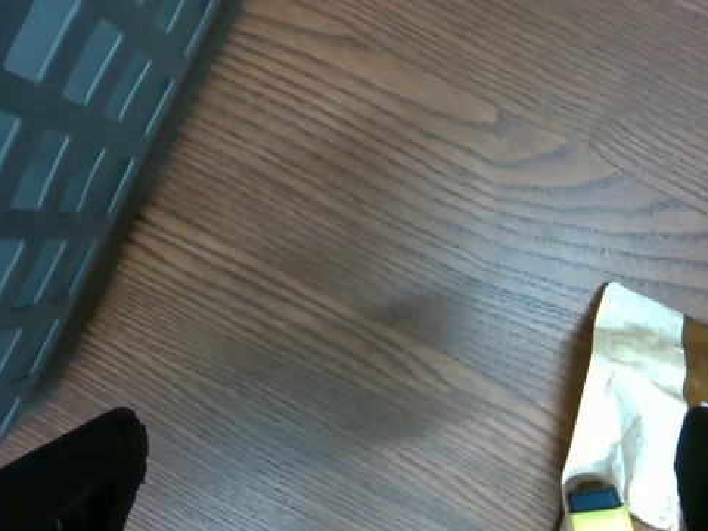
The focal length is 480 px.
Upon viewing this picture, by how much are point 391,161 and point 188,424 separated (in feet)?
0.548

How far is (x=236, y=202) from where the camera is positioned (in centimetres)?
24.6

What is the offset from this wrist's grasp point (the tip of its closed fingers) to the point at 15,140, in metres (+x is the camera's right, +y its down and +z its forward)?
(-0.105, -0.070, 0.052)

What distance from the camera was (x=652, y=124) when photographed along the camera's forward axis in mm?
227

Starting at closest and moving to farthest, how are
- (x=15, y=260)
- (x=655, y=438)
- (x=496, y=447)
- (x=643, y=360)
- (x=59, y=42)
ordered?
(x=655, y=438)
(x=59, y=42)
(x=15, y=260)
(x=643, y=360)
(x=496, y=447)

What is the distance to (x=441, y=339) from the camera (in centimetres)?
23.7

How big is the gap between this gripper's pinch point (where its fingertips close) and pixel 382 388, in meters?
0.148

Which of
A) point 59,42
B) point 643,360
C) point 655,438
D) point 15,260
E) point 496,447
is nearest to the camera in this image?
point 655,438

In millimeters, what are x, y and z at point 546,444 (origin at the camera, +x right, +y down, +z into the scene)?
(97, 90, 232)

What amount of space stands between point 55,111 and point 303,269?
0.395ft

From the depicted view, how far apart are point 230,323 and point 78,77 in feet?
0.418

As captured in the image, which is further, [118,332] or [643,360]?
[118,332]

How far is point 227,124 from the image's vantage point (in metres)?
0.247

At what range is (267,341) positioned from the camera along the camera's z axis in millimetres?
245

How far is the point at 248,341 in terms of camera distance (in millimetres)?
246

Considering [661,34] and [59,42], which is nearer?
[59,42]

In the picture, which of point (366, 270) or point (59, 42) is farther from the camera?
point (366, 270)

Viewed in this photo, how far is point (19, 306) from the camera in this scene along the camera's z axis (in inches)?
7.30

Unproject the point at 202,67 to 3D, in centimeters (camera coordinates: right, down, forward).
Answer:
(-7.2, -9.6, 23.9)

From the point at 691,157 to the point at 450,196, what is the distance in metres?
0.124

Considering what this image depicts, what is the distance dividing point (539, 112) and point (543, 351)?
120 mm

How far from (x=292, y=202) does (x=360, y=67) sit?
0.249 ft

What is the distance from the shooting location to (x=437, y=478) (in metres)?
0.237

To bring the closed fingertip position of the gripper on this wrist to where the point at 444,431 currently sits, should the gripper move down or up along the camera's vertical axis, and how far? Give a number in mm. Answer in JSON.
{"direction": "down", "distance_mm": 49}

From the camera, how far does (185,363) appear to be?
24.9cm

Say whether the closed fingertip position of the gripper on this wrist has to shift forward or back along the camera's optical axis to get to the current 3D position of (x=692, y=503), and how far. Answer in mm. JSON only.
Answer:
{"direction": "back", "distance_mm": 20}

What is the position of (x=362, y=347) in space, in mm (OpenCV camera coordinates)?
(5, 41, 241)
